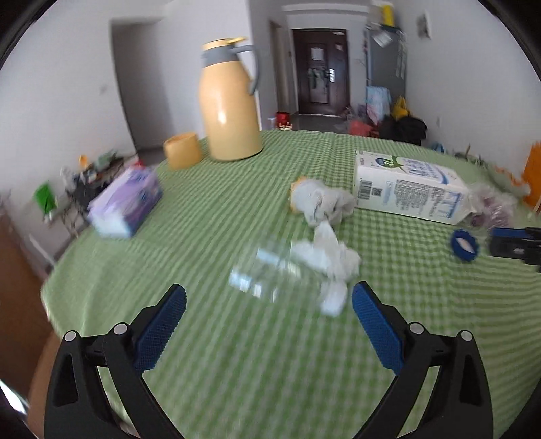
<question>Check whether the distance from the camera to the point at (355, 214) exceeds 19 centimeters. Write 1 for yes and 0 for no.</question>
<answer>1</answer>
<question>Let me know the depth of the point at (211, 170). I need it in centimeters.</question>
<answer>45.4 centimeters.</answer>
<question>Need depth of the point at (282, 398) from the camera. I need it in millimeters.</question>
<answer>126 millimeters.</answer>
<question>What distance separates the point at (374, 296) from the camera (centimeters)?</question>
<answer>8.7 centimeters.</answer>
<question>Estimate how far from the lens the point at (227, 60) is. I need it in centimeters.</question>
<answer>34.5 centimeters.</answer>
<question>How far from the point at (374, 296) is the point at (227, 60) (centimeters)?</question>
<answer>49.8 centimeters.</answer>
